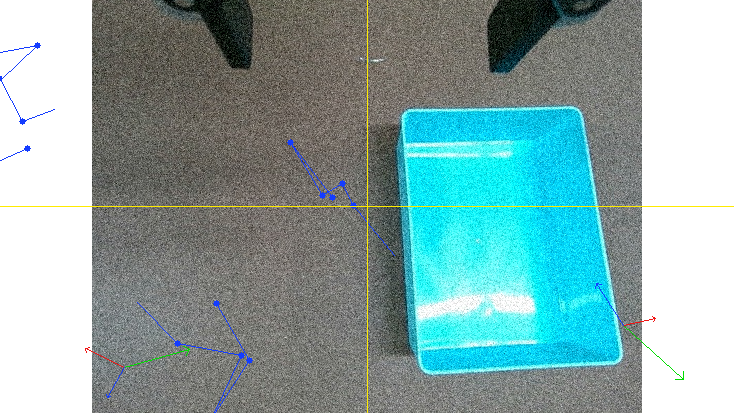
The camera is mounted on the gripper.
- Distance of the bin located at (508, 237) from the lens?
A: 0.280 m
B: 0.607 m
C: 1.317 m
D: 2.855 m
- B
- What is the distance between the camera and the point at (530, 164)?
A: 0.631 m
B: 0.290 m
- A
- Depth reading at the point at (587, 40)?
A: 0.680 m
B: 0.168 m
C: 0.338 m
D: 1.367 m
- A
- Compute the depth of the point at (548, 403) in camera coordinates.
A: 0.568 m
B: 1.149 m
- A
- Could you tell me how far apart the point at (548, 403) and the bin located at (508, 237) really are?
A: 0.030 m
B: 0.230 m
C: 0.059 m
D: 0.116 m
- B
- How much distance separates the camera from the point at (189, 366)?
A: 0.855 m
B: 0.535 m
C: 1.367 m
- B
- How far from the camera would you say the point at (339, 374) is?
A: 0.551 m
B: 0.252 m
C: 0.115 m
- A
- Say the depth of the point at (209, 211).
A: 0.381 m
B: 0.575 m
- B
